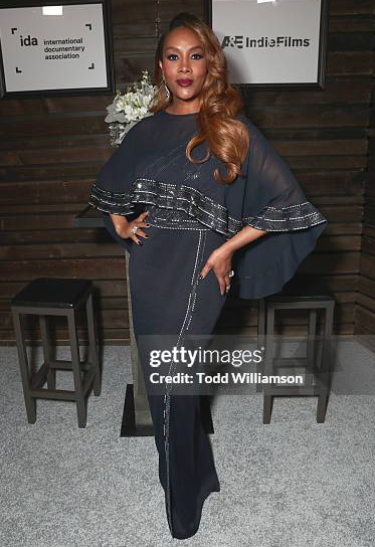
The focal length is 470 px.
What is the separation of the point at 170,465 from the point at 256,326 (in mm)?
1716

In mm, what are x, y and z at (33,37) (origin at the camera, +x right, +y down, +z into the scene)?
(-918, -1406, 2780)

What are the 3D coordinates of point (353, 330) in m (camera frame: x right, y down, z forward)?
(1.18, 0.40, 3.41)

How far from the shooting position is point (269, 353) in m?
2.40

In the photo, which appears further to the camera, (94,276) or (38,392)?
(94,276)

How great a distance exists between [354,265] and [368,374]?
29.5 inches

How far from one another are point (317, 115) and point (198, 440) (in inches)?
83.0

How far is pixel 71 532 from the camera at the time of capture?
1809 mm

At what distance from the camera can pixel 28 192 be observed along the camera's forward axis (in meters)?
3.09

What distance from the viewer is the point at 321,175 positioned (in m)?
3.08

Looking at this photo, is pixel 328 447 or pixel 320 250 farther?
pixel 320 250

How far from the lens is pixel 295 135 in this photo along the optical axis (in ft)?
9.85

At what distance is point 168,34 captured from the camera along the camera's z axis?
1536 mm

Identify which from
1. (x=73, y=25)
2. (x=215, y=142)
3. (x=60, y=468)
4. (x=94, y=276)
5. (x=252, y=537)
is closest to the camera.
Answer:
(x=215, y=142)

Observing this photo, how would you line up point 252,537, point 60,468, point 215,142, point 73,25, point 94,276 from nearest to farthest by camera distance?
point 215,142, point 252,537, point 60,468, point 73,25, point 94,276

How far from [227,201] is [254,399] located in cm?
145

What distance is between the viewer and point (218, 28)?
275 cm

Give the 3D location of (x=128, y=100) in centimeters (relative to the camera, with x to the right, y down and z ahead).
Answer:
(-26, -77, 207)

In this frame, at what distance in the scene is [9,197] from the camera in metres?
3.10

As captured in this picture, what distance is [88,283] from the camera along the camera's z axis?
2.53 metres

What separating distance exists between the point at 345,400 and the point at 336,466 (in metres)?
0.56

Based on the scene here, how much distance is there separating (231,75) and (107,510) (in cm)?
240

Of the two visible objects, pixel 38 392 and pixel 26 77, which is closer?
pixel 38 392
